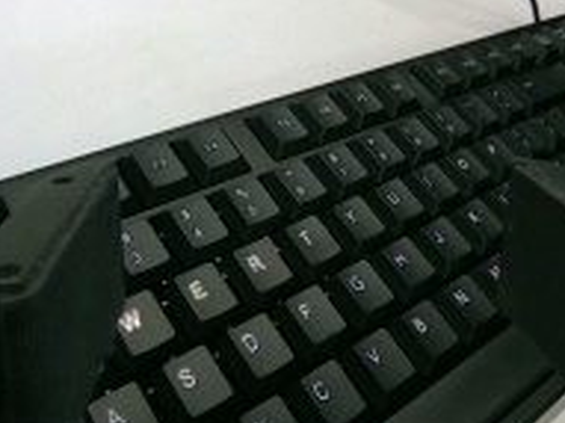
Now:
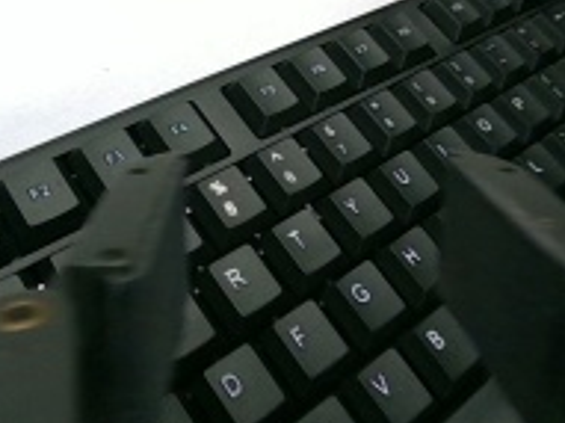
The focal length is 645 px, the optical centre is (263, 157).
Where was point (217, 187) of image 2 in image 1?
[241, 193]
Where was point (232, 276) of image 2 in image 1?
[252, 262]
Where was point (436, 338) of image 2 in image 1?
[420, 324]
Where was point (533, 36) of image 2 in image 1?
[506, 99]
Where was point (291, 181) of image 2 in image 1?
[301, 194]
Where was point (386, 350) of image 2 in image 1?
[377, 329]
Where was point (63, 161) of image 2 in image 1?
[118, 164]
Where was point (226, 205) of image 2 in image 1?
[248, 207]
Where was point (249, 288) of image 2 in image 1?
[266, 271]
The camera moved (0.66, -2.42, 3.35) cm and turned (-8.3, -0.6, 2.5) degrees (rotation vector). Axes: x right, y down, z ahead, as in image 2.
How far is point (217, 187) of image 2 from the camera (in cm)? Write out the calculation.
In image 1: (241, 193)
Lens distortion: small
Without the rotation = (241, 193) rotated by (8.3, 0.6, -2.5) degrees = (247, 100)
Shift in y = 100 - 187 = -87 px
Pixels from centre = 100 - 157 = -57 px
Depth = (focal length * move down - pixels from centre * move ahead) / shift = (645 * (-2.42) - (-57) * 3.35) / (-87) = (-1560.9 - (-190.95)) / (-87) = -1369.95 / (-87) = 15.7 cm
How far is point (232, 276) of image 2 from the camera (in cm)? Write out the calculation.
In image 1: (252, 262)
Lens distortion: small
Without the rotation = (252, 262) rotated by (8.3, 0.6, -2.5) degrees = (261, 168)
Shift in y = 168 - 276 = -108 px
Pixels from centre = 168 - 157 = 11 px
Depth = (focal length * move down - pixels from centre * move ahead) / shift = (645 * (-2.42) - 11 * 3.35) / (-108) = (-1560.9 - 36.85) / (-108) = -1597.75 / (-108) = 14.8 cm
